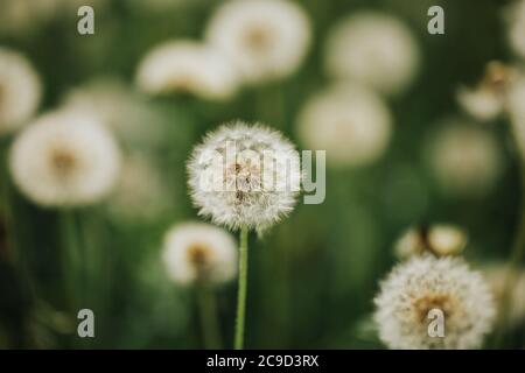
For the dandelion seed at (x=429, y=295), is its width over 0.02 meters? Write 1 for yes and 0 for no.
1
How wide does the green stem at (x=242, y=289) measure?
Around 0.003 meters
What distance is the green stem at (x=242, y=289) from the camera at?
Around 0.406 meters
